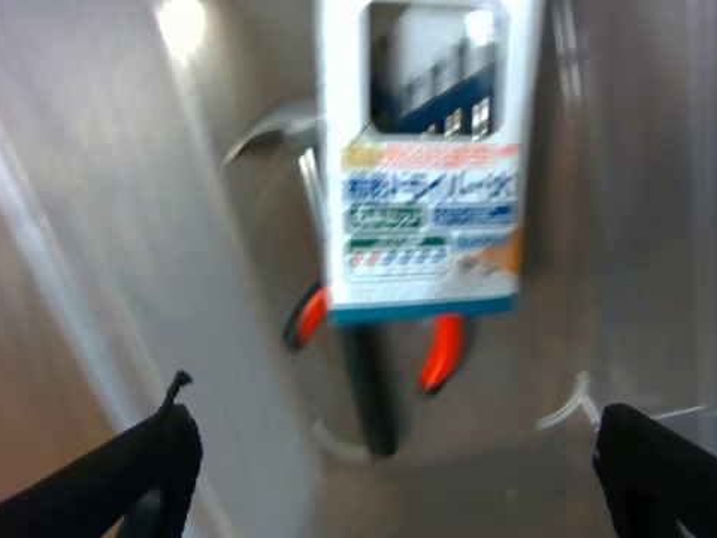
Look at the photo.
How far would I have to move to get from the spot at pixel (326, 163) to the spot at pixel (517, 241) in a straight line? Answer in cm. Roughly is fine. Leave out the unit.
8
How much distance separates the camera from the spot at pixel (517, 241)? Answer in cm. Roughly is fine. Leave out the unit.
19
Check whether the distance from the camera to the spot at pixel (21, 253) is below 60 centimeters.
yes
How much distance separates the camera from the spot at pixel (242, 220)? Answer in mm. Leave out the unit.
232
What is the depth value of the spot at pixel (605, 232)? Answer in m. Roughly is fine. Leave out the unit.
0.22
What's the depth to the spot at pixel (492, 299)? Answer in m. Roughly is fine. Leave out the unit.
0.19
